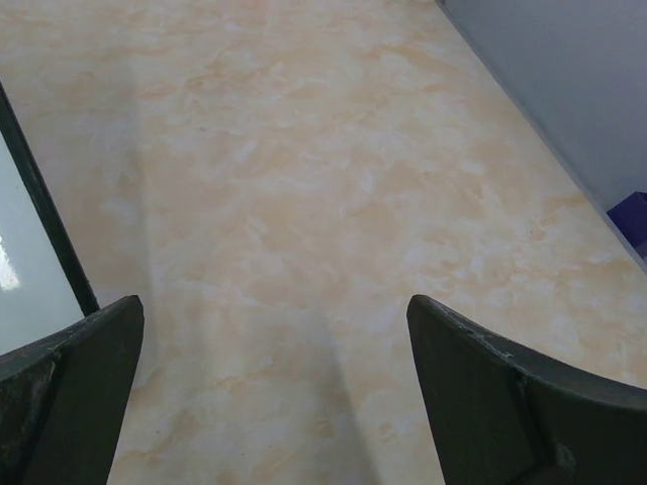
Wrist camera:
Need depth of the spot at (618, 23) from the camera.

I'd say 32.0 centimeters.

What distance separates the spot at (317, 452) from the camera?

The depth is 19.0 centimeters.

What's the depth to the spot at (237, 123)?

About 30.0 centimeters from the camera.

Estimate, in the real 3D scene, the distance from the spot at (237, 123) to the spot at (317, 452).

roughly 21.4 centimeters

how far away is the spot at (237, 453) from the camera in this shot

The spot at (237, 453) sits about 18.5 centimeters away.

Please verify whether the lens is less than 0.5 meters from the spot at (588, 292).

yes

